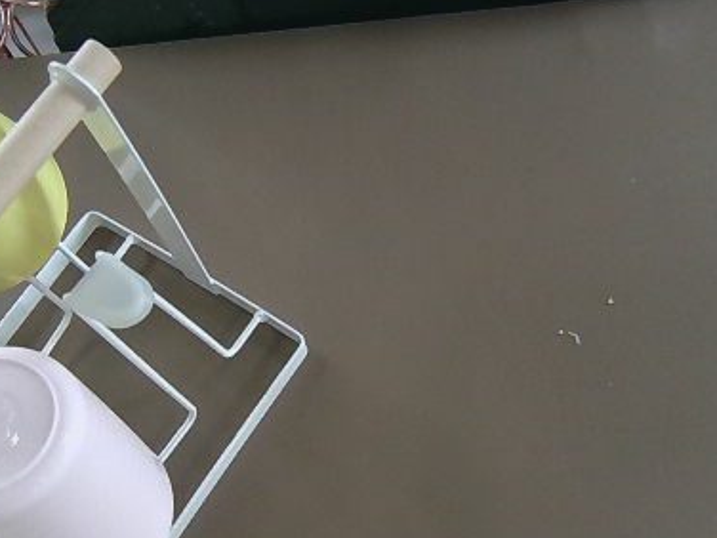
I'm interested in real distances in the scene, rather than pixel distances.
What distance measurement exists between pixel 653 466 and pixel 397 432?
0.117 m

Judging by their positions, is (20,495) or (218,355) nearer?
(20,495)

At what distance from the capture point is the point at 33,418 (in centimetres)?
25.7

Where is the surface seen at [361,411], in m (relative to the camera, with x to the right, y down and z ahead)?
(0.001, 0.067, 0.414)

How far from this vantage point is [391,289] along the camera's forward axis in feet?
1.434

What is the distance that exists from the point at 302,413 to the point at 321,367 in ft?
0.079

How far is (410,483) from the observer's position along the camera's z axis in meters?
0.400

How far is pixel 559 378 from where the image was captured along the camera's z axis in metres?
0.415

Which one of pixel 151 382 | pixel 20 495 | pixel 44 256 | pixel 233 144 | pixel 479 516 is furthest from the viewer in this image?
pixel 233 144

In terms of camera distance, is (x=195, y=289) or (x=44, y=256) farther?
(x=195, y=289)

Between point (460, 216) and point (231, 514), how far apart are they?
0.603 ft

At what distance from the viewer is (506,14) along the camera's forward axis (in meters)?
0.497

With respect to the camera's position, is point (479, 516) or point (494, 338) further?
point (494, 338)

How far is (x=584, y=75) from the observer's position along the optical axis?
0.479 m

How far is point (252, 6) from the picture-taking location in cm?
48.8

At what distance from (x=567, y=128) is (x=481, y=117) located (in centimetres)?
4.5

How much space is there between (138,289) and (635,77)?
316mm

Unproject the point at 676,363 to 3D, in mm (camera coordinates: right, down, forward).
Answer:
(150, 45, 416)

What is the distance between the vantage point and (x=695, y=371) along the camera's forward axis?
414 millimetres

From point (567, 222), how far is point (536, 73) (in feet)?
0.289

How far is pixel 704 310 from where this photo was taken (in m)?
0.425

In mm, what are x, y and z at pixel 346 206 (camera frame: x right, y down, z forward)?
(-6, -31, 456)

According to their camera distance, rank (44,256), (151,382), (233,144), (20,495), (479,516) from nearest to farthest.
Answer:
(20,495)
(44,256)
(479,516)
(151,382)
(233,144)
